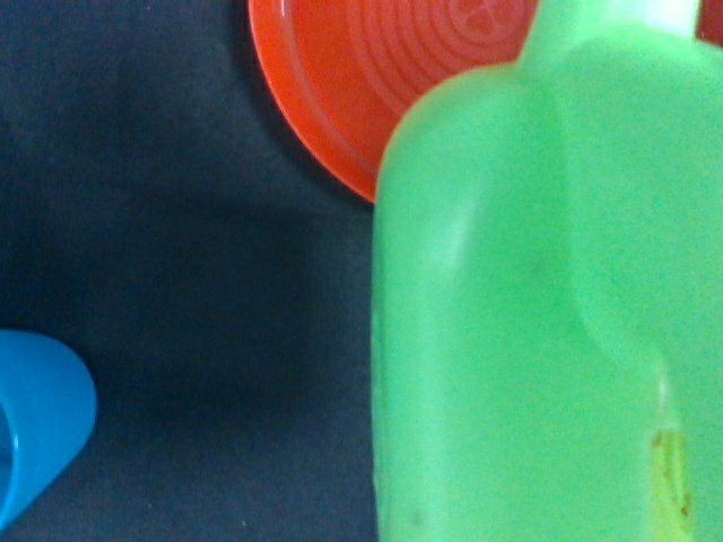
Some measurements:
<question>please estimate depth for point (x=115, y=188)
a: 50.2 centimeters
b: 88.7 centimeters
c: 28.4 centimeters</question>
<answer>c</answer>
<question>Estimate the camera's range to point (x=113, y=356).
a: 42.4 centimeters
b: 28.4 centimeters</question>
<answer>b</answer>
<question>Check: point (x=522, y=38) nearer than 60 centimeters to camera?
a: Yes
b: No</question>
<answer>a</answer>
<question>Find the depth of point (x=288, y=427).
a: 41.3 centimeters
b: 19.3 centimeters
c: 28.2 centimeters</question>
<answer>c</answer>
